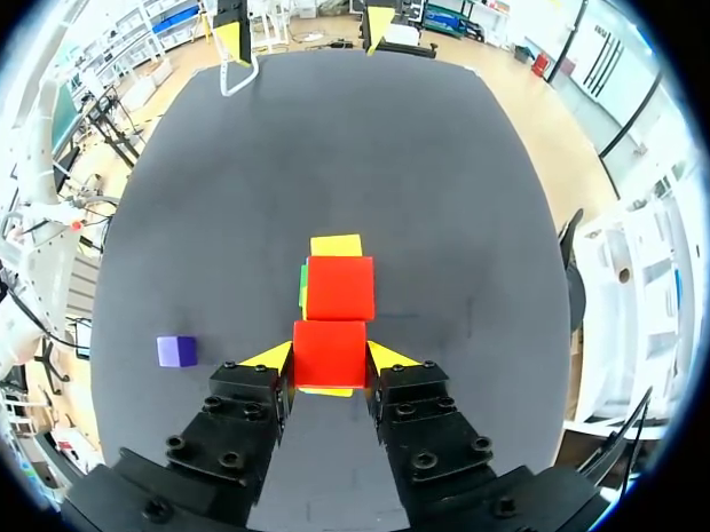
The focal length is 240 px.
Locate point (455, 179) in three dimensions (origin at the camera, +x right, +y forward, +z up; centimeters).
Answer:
(12.8, 27.3, 10.8)

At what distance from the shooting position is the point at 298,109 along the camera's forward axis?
29.6 cm

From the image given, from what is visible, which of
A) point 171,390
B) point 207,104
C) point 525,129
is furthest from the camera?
point 525,129

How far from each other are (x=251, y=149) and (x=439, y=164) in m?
0.245

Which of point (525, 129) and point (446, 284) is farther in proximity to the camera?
point (525, 129)

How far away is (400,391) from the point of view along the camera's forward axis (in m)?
0.072

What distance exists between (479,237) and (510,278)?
0.062 metres

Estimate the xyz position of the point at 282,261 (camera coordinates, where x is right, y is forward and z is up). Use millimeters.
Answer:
(-71, 230, 4)

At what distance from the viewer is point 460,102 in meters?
0.329

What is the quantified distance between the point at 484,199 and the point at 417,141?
0.386 ft

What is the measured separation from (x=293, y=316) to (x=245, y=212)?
0.127m

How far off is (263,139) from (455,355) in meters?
0.344

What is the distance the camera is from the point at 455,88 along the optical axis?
343mm

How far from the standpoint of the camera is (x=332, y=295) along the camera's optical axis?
10.0cm

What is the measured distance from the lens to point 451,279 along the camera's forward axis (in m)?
0.236

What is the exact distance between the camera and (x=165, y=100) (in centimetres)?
139.5

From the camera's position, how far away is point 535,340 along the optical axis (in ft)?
0.723

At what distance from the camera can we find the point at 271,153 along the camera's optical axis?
26.8 centimetres

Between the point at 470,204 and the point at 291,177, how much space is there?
0.703 ft

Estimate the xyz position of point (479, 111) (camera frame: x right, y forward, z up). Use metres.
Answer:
(0.228, 0.326, 0.271)

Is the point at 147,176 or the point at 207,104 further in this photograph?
the point at 207,104

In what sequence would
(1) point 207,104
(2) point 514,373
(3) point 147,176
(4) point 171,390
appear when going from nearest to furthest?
(4) point 171,390 → (2) point 514,373 → (3) point 147,176 → (1) point 207,104

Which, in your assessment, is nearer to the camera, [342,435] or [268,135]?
[342,435]
